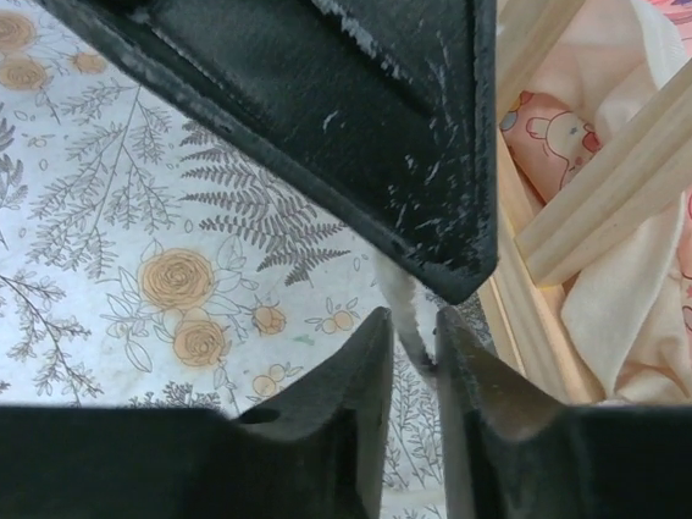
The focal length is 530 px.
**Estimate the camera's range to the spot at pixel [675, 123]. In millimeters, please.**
Roughly 145mm.

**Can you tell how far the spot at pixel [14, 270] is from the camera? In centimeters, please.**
Depth: 30.0cm.

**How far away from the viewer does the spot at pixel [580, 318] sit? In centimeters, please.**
It's 19.8cm away.

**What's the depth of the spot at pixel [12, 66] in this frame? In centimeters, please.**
The camera is 36.4cm from the spot at pixel [12, 66].

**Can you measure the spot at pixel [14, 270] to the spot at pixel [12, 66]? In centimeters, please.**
Approximately 14.9cm.

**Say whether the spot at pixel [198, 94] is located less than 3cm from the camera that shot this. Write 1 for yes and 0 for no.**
0

